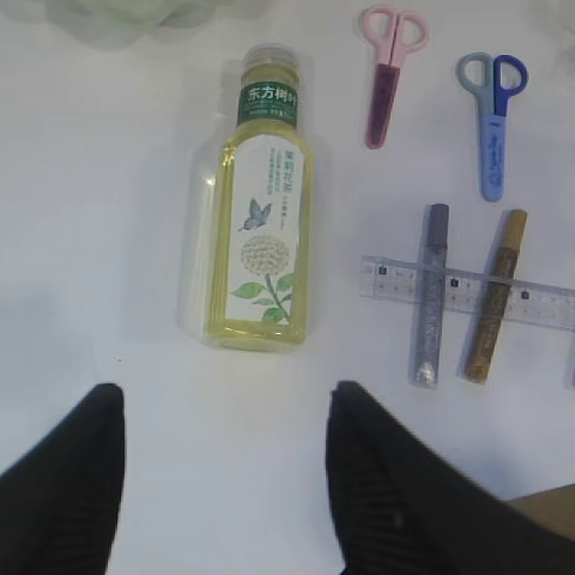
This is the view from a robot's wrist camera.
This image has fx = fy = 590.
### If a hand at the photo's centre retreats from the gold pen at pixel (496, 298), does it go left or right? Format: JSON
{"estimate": "left"}

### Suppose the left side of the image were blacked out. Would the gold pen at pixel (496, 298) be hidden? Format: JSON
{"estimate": "no"}

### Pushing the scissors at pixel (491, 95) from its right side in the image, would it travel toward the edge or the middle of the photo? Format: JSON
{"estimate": "the middle"}

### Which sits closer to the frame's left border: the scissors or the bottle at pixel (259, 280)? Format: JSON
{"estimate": "the bottle"}

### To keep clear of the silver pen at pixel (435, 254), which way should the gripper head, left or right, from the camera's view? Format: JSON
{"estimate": "left"}

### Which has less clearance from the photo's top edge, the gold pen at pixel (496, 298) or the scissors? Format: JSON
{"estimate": "the scissors"}

